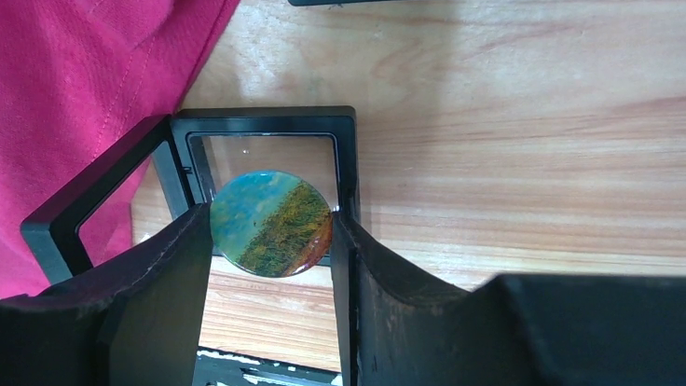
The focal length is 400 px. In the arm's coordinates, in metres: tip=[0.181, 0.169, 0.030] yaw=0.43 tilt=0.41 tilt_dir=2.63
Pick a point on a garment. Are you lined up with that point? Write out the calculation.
Garment: at (56, 35)
Going straight down, the gripper lands at: (270, 214)
Error right in the picture ~ -0.079 m
Error up in the picture ~ 0.060 m
Picture right, in the arm's axes = (cos(yaw), sin(yaw)) = (cos(0.43), sin(0.43)) = (0.909, 0.417)
Picture up, in the arm's axes = (-sin(yaw), cos(yaw)) = (-0.417, 0.909)
Move = error right * picture right + error up * picture up = -0.079 * (0.909, 0.417) + 0.060 * (-0.417, 0.909) = (-0.097, 0.022) m
New position = tip + move = (0.181, 0.169) + (-0.097, 0.022) = (0.084, 0.191) m
Distance to move = sqrt((-0.097)**2 + 0.022**2) = 0.099 m
Lined up (within 0.02 m)? 0.099 >= 0.02, so no
